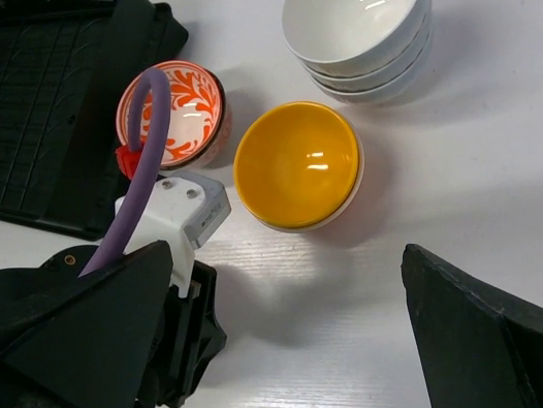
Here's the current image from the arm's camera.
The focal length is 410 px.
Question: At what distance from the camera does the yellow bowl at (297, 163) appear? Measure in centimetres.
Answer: Relative to the camera, the yellow bowl at (297, 163) sits at a depth of 38 cm.

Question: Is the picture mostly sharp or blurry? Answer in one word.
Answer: Sharp

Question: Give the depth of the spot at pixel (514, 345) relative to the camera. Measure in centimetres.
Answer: The z-distance from the camera to the spot at pixel (514, 345) is 7 cm.

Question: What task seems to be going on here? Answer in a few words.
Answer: Picking up or stacking bowls

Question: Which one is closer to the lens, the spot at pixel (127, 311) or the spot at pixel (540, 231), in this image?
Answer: Comparing the spot at pixel (127, 311) with the spot at pixel (540, 231), the nearer to the camera is the spot at pixel (127, 311).

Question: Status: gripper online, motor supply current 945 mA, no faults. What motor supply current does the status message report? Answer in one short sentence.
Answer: The motor supply current is 945 mA.

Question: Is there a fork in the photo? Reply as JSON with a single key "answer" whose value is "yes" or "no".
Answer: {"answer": "no"}

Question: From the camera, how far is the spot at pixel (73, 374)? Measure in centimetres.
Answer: Relative to the camera, the spot at pixel (73, 374) sits at a depth of 9 cm.

